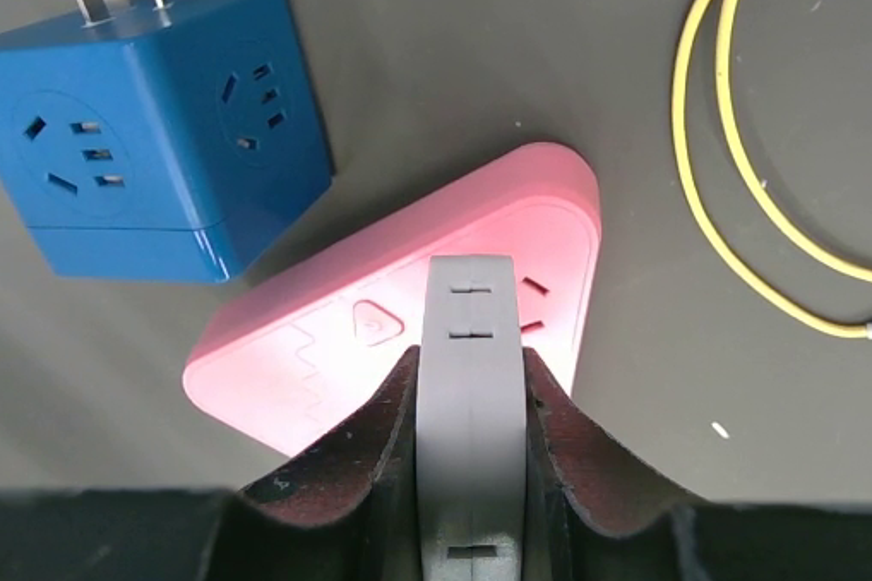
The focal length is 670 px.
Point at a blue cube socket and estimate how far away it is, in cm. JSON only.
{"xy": [153, 137], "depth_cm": 14.3}
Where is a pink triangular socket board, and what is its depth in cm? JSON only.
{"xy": [305, 347], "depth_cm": 18.8}
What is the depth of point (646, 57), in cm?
16.6
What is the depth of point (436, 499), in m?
0.071
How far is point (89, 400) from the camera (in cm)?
31.0
